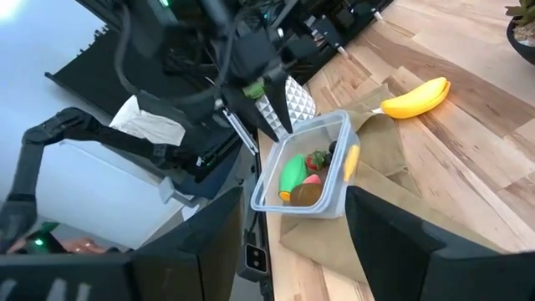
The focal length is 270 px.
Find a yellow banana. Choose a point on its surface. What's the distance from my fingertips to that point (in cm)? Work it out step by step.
Where the fingertips would meet: pixel (299, 197), depth ≈ 10.9 cm
Yellow banana: pixel (415, 97), depth ≈ 37.9 cm
Forward = object depth − fingertip depth = 37.9 − 10.9 = 27.0 cm
Right of the fingertips ≈ 19.0 cm
Down from the fingertips ≈ -9.4 cm
Total distance = √(forward² + right² + down²) = √(27.0² + 19.0² + (-9.4)²) = 34.3 cm
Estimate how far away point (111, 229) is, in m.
3.122
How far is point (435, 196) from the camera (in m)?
0.312
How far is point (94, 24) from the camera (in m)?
2.677
